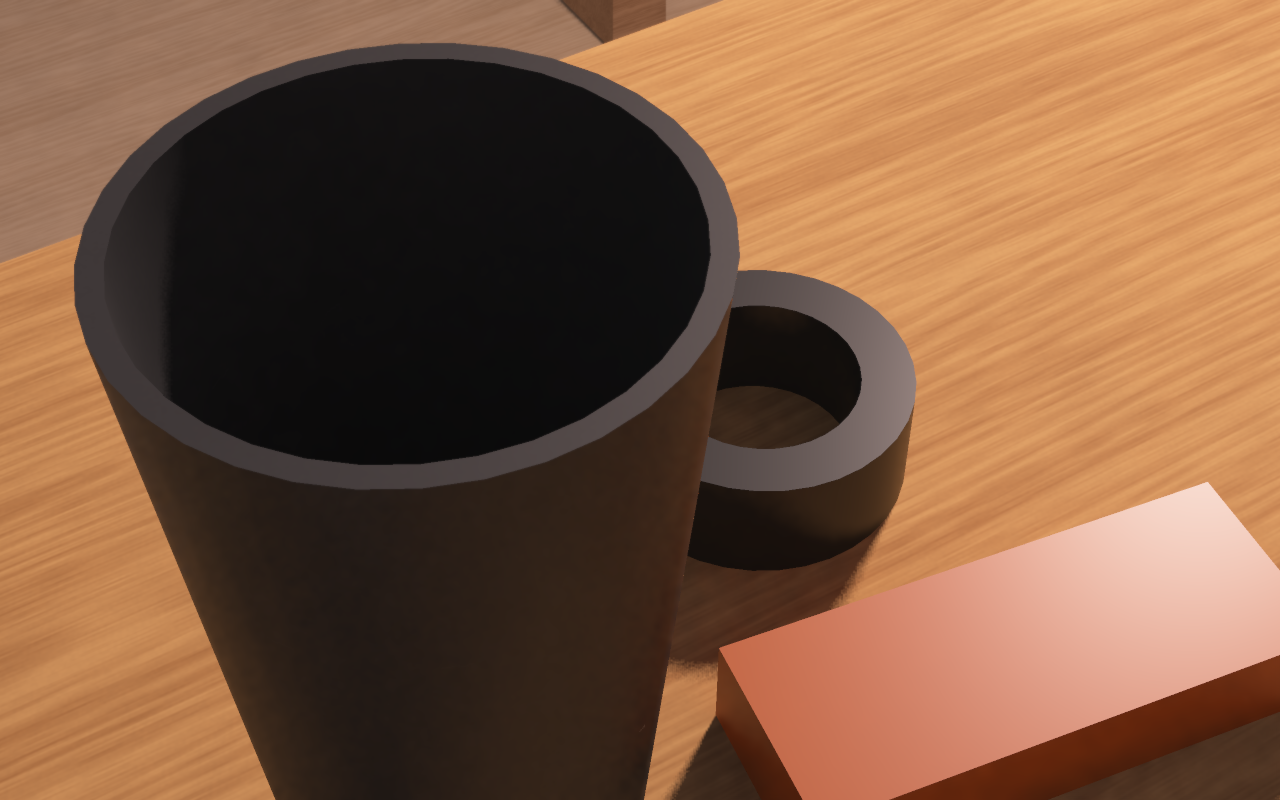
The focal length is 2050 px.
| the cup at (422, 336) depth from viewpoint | 260 mm |
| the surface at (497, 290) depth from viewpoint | 254 mm |
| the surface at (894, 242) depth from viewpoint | 377 mm |
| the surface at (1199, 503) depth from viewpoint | 311 mm |
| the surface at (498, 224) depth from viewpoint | 248 mm |
